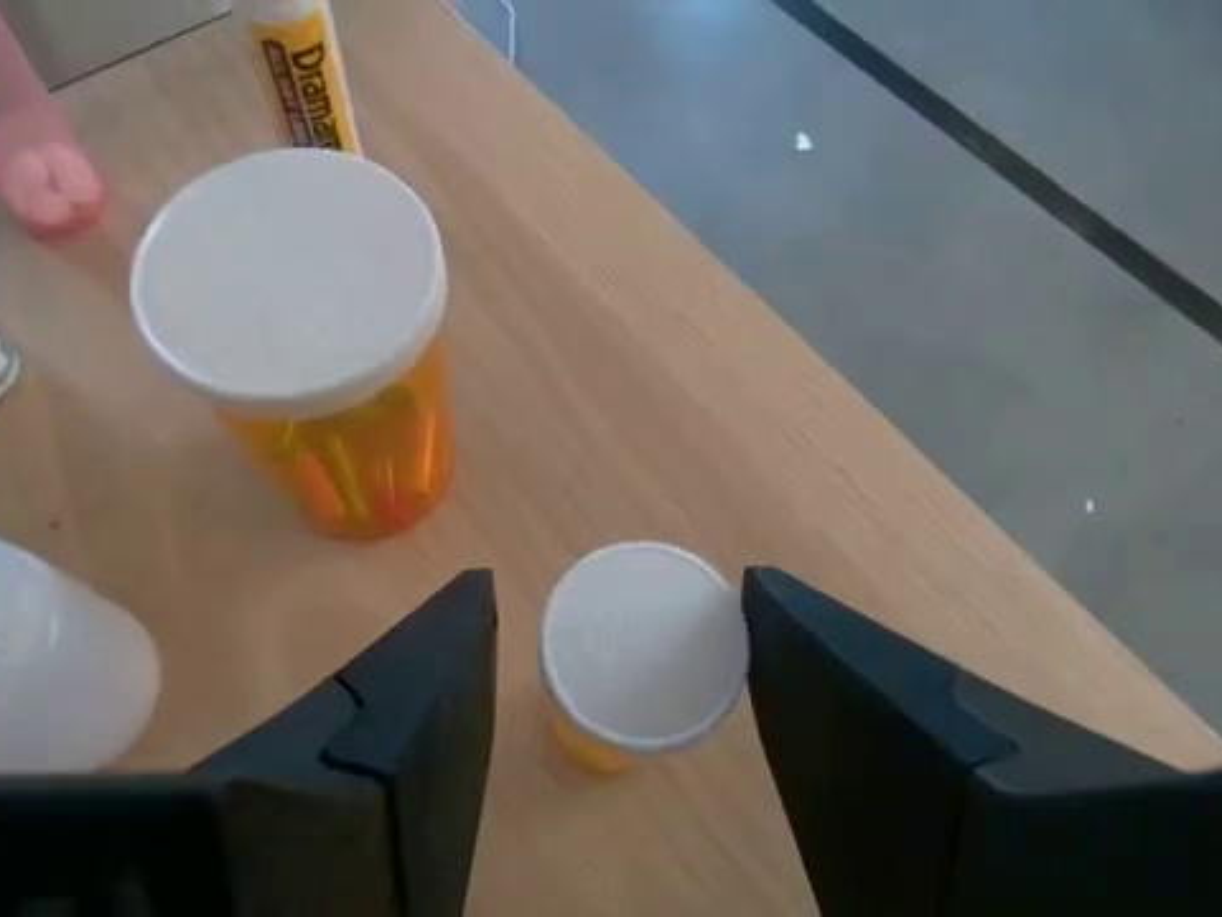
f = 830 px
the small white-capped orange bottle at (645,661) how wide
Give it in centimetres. 2.5 centimetres
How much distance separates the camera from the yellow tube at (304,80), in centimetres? 16.8 centimetres
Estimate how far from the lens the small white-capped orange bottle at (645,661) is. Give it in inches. 3.9 inches
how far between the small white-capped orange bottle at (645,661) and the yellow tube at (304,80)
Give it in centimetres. 13.7 centimetres
